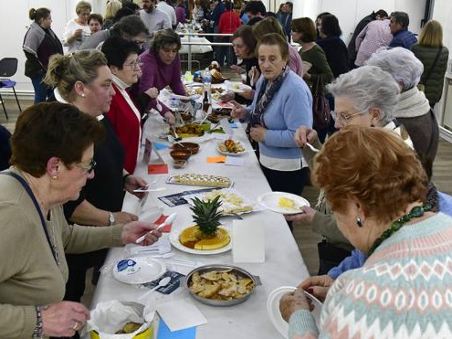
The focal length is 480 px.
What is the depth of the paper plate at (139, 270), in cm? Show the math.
Edges: (112, 272), (166, 269)
Actual size ≈ 19.8 cm
Size in pixels = √((166 − 112)² + (272 − 269)²) = 54 px
Distance from the camera = focal length × actual size / size in pixels = 480 × 19.8 / 54 = 176.0 cm
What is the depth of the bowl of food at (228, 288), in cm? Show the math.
Edges: (186, 284), (260, 284)
Actual size ≈ 25.0 cm
Size in pixels = 260 − 186 = 74 px
Distance from the camera = focal length × actual size / size in pixels = 480 × 25.0 / 74 = 162.2 cm
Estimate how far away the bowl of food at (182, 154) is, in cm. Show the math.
Edges: (169, 154), (191, 154)
Actual size ≈ 13.4 cm
Size in pixels = 191 − 169 = 22 px
Distance from the camera = focal length × actual size / size in pixels = 480 × 13.4 / 22 = 292.4 cm
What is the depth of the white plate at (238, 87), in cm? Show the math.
Edges: (225, 86), (251, 88)
Actual size ≈ 29.4 cm
Size in pixels = √((251 − 225)² + (88 − 86)²) = 26 px
Distance from the camera = focal length × actual size / size in pixels = 480 × 29.4 / 26 = 542.8 cm
